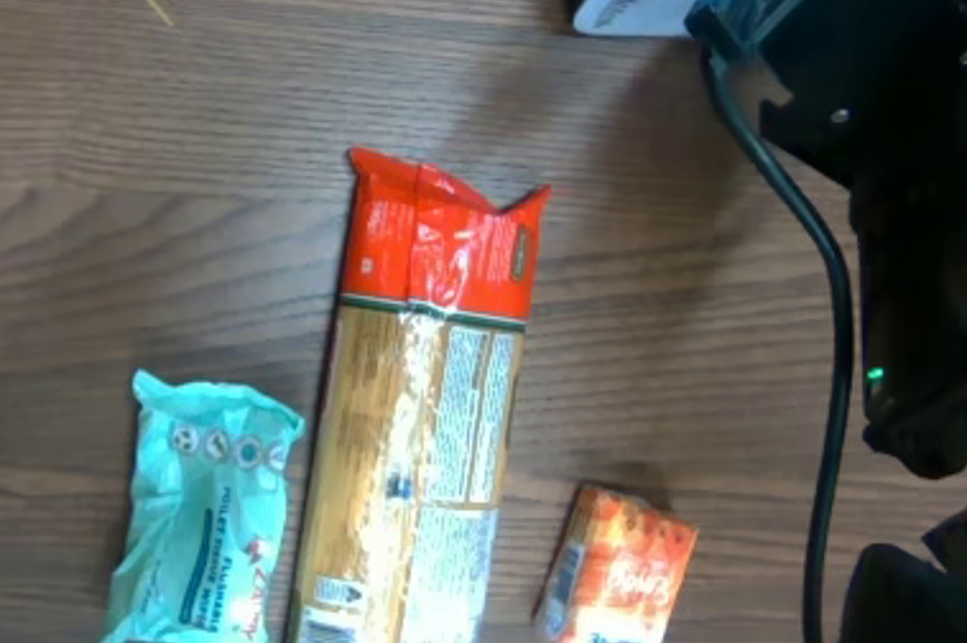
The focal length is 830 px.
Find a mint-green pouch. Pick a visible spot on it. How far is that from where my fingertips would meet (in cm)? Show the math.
Where the fingertips would meet: pixel (384, 592), depth: about 9.5 cm
Mint-green pouch: pixel (192, 577), depth: about 34.2 cm
Forward = object depth - fingertip depth = 34.2 - 9.5 = 24.7 cm
Right of the fingertips: about -8.2 cm
Down from the fingertips: about 8.2 cm
Straight-line distance = sqrt(forward^2 + right^2 + down^2) = sqrt(24.7^2 + (-8.2)^2 + 8.2^2) = 27.3 cm
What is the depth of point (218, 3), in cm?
37.5
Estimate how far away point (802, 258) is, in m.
0.420
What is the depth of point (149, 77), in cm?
37.0
